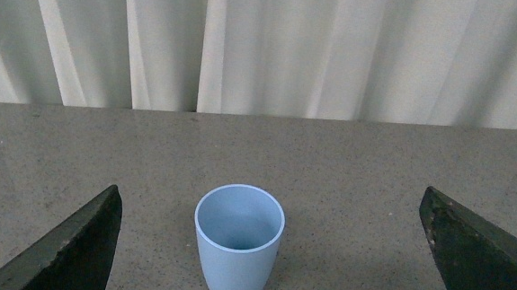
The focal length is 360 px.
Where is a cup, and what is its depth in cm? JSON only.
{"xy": [239, 221], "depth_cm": 36.7}
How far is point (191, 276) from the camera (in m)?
0.38
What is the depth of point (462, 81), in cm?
61.6
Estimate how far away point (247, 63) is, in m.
0.61
